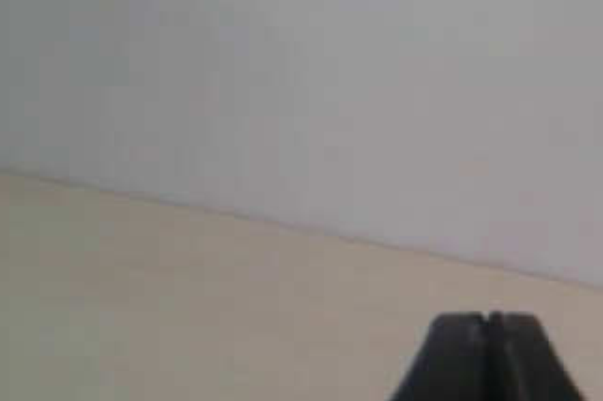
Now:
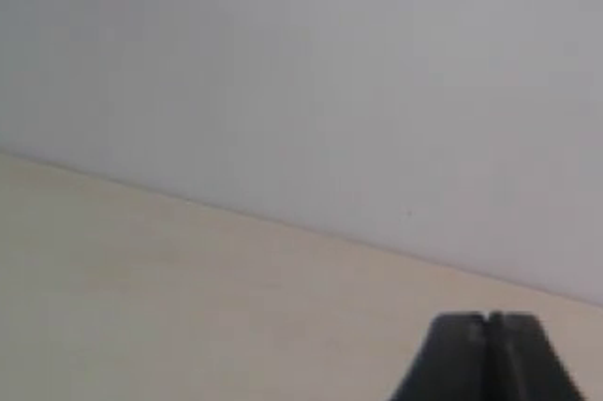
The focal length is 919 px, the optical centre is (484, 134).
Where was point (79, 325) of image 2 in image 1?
[81, 337]
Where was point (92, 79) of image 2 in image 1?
[82, 93]
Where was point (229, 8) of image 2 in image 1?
[213, 13]
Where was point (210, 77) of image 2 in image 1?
[199, 84]
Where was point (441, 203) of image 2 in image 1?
[437, 196]
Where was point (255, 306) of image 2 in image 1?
[257, 309]
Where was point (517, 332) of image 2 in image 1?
on the gripper
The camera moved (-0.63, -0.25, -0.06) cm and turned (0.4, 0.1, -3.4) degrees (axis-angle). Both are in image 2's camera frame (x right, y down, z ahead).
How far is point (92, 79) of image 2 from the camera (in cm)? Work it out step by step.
Same point in image 1: (82, 93)
Lens distortion: small
With the camera's turn undone = (82, 93) rotated by (-0.4, -0.1, 3.4) degrees = (83, 76)
Parallax in x = 83 - 92 = -9 px, too small to triangulate
Estimated depth ~ 68.1 cm
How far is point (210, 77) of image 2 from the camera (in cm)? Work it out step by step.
Same point in image 1: (199, 84)
Lens distortion: small
With the camera's turn undone = (199, 84) rotated by (-0.4, -0.1, 3.4) degrees = (201, 74)
Parallax in x = 201 - 210 = -9 px, too small to triangulate
Estimated depth ~ 67.6 cm
